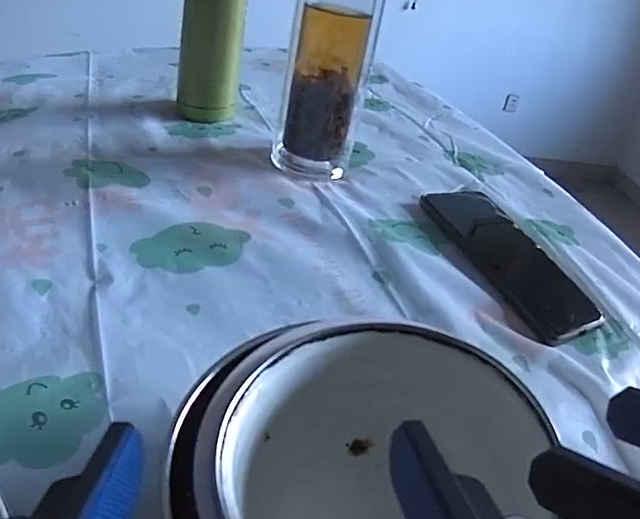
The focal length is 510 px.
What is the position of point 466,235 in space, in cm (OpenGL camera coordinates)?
(10.8, 1.9, -36.4)

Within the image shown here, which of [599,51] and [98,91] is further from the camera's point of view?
[599,51]

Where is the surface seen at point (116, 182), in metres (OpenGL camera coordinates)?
(-0.144, 0.057, -0.338)

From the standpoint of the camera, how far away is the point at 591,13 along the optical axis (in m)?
2.190

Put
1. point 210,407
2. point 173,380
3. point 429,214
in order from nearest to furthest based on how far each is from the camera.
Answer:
point 210,407, point 173,380, point 429,214

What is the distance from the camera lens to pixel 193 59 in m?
0.426

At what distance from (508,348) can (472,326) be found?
26 mm

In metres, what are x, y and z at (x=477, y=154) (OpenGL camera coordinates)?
(0.173, 0.115, -0.525)

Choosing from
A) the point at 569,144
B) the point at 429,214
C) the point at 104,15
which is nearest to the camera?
the point at 429,214

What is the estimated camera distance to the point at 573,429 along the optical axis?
24.1 cm

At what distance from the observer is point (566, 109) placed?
2.535 metres

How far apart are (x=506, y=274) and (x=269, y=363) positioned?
0.235 meters

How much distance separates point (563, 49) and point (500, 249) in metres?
2.496

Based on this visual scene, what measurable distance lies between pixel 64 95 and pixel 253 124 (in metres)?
0.207

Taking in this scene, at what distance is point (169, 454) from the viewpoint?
0.128 metres

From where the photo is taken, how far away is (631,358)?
0.998ft

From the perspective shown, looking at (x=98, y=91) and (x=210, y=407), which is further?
(x=98, y=91)

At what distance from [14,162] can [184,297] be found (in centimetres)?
20.8

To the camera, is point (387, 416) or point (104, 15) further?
point (104, 15)

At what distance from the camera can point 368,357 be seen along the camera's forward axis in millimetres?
174

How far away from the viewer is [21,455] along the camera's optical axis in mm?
165

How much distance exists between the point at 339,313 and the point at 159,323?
9.8 centimetres

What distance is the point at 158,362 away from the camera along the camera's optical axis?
0.223m
